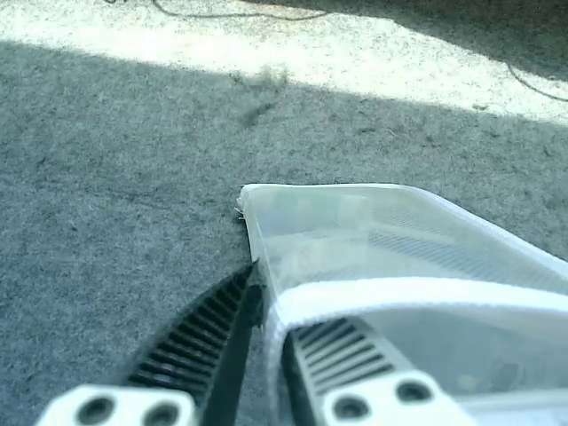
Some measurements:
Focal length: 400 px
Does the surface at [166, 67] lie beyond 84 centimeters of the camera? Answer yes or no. no
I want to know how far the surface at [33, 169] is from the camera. That's 32.1 centimeters.
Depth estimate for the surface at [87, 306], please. The depth is 28.7 centimeters.
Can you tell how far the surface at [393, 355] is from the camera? The camera is 8.9 centimeters from the surface at [393, 355].
